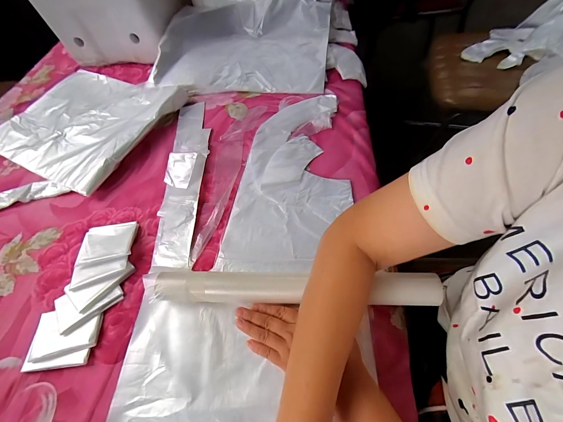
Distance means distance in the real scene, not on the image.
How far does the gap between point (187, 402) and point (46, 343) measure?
20.6cm

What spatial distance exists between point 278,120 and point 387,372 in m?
0.466

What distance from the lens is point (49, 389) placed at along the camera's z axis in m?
0.334

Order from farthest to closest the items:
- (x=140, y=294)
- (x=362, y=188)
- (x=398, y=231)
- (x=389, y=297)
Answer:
(x=362, y=188) > (x=140, y=294) > (x=389, y=297) > (x=398, y=231)

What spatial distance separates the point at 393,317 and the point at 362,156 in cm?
27.8

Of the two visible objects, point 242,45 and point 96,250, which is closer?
point 96,250

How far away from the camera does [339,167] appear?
0.484m

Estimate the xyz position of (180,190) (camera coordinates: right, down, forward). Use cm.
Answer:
(-17.8, -3.5, 47.4)

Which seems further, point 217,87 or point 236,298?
point 217,87

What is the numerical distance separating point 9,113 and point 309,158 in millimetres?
724

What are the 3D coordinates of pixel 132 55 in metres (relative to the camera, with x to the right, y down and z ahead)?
(-0.386, -0.402, 0.699)

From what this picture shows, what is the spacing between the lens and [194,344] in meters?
0.340

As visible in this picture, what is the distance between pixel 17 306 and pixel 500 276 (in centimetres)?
59.8

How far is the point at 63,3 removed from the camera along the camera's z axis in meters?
0.595

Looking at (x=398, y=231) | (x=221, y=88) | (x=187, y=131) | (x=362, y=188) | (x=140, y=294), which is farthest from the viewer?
(x=221, y=88)

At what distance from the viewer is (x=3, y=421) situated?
322 mm

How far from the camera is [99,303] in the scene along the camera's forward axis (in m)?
0.376

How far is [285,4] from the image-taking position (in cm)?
71.1

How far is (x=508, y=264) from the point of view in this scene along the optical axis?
0.214 meters

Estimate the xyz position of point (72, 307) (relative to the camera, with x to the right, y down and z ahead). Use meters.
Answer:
(-0.291, 0.134, 0.375)

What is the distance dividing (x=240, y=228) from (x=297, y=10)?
0.627 metres

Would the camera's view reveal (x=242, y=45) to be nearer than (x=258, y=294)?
No

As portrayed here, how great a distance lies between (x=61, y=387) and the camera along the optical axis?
0.334 meters
